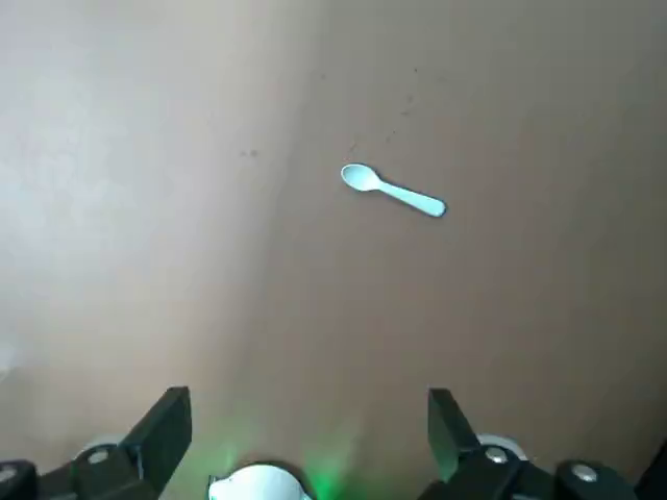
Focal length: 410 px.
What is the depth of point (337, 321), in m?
0.621
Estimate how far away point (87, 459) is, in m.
0.094
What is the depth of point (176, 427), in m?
0.127
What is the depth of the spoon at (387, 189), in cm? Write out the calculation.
Physical size ~ 15.6 cm
Opposite edges: (342, 168), (441, 215)
Size in the image = sqrt((441 - 342)**2 + (215 - 168)**2) = 110 px
Distance from the camera = focal length * physical size / size in the image = 410 * 15.6 / 110 = 58.1 cm
